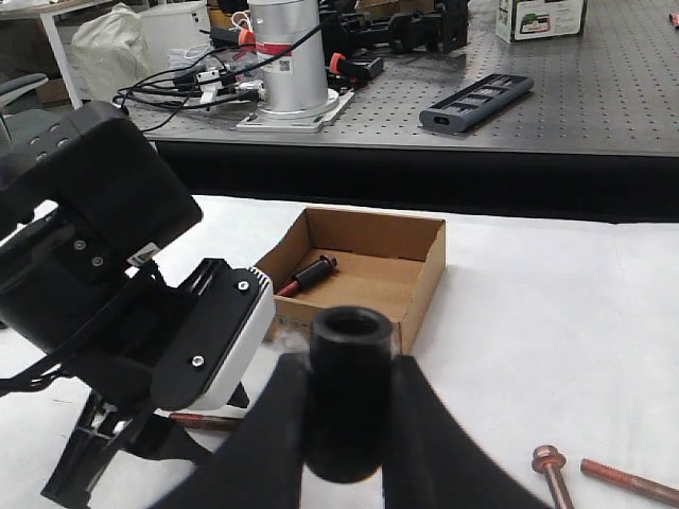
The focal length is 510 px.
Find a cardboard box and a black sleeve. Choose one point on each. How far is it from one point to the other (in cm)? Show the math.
Cardboard box: at (424, 277), depth ≈ 43.3 cm
Black sleeve: at (348, 360), depth ≈ 9.9 cm
Gap in the image plane ≈ 6.9 cm
Depth gap = 43.3 - 9.9 = 33.4 cm
Distance = √(gap in the image plane² + depth gap²) = √(6.9² + 33.4²) = 34.1 cm
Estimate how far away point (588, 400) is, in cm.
36.1
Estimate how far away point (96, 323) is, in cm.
23.8
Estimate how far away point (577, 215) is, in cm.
59.4
